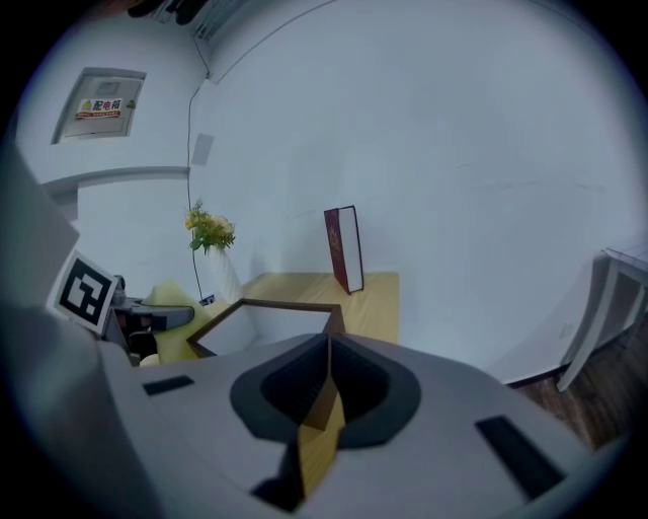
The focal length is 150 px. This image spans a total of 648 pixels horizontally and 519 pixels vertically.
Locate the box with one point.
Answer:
[268,318]

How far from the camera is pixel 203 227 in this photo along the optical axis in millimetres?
360

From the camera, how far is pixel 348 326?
28.0cm

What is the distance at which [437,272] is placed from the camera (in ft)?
1.32

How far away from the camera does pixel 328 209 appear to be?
50.2cm

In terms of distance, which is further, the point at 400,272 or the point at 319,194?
the point at 319,194

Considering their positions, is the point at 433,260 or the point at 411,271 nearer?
the point at 433,260

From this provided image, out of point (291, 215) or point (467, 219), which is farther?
point (291, 215)

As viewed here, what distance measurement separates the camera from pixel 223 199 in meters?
0.73

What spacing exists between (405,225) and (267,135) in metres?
0.65

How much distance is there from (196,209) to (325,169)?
1.339 ft

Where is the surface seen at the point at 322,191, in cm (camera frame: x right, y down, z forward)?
(-2.3, -22.7, 49.3)

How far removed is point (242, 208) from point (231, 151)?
12.91 inches

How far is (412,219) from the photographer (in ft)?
1.31

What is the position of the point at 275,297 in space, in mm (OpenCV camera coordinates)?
(-167, 123, 454)

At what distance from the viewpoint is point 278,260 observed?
65.7cm

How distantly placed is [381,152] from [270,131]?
0.47 meters

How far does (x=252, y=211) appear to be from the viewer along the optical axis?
652mm
